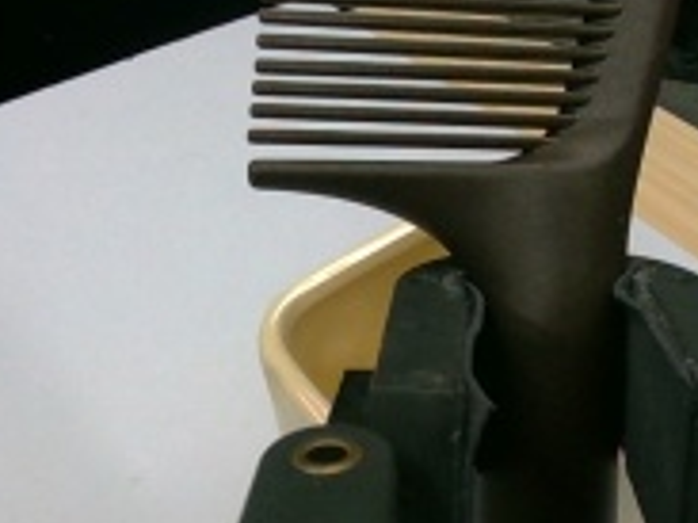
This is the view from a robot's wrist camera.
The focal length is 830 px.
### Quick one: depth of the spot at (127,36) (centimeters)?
76.9

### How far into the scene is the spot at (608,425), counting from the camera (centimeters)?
8.8

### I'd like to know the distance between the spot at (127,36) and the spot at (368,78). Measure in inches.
28.5

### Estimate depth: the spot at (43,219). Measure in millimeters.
395

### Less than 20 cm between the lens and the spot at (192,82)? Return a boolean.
False

